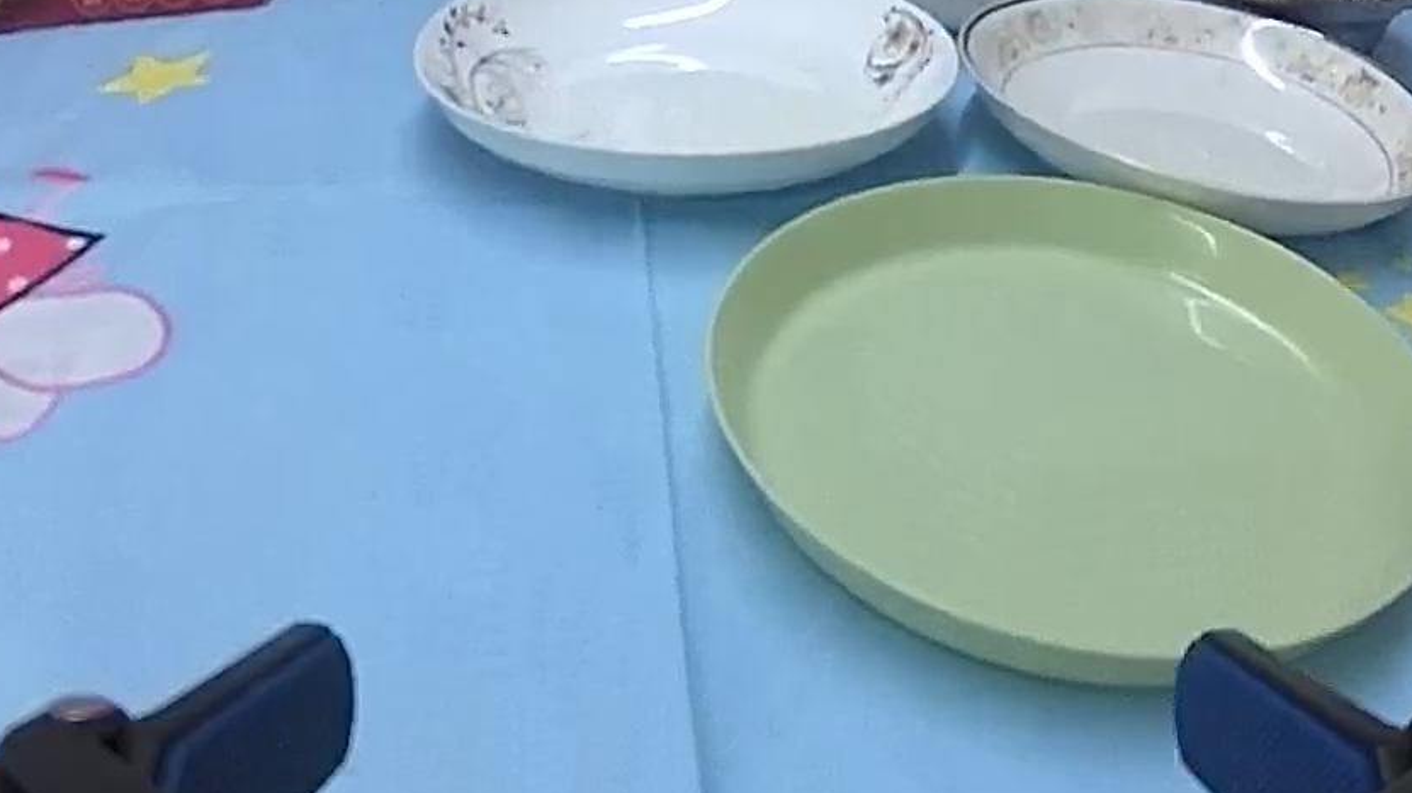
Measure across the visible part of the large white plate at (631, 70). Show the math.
Real size ≈ 17.5 cm
Opposite edges: (417, 73), (955, 73)
Size in pixels = 955 - 417 = 538 px
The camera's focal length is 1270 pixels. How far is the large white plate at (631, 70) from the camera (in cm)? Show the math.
Depth = focal length × real size / size in pixels = 1270 × 17.5 / 538 = 41.3 cm
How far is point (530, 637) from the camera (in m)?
0.233
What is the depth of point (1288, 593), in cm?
24.9
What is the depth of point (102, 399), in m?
0.279
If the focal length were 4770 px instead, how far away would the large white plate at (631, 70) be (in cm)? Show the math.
Depth = focal length × real size / size in pixels = 4770 × 17.5 / 538 = 155.2 cm
